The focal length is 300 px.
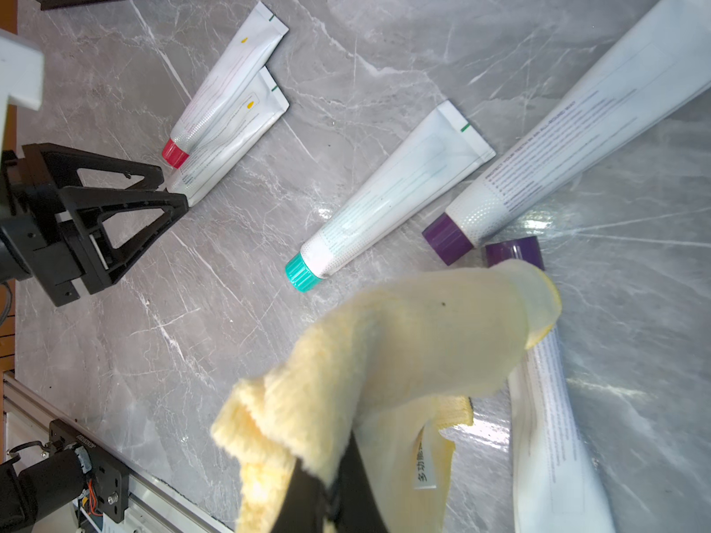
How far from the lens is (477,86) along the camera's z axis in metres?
0.202

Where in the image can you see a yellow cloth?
(410,340)

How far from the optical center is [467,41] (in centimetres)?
20.3

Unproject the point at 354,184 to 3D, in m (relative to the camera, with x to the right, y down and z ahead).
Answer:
(-0.002, -0.061, 0.237)

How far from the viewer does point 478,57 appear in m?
0.201

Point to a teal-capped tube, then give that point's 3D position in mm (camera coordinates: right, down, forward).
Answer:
(388,198), at (22, -44, 210)

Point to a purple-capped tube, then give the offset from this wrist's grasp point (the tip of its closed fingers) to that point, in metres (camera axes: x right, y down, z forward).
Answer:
(548, 438), offset (0.109, 0.036, 0.074)

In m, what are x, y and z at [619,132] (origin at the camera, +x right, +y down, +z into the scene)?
(0.132, -0.063, 0.162)

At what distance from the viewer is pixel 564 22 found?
18.4 cm

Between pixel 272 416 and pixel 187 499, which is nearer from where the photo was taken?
pixel 272 416

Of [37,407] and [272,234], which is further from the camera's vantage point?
[37,407]

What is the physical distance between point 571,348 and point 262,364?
237 millimetres

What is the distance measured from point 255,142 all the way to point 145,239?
0.123m

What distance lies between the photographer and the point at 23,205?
163 mm

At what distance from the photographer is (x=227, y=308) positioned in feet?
0.960

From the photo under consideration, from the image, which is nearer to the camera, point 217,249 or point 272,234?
point 272,234

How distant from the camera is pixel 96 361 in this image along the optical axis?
0.393 meters

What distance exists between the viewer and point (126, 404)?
1.201 ft

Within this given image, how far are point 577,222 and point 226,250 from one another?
0.919 ft

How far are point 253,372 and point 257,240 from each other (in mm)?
120
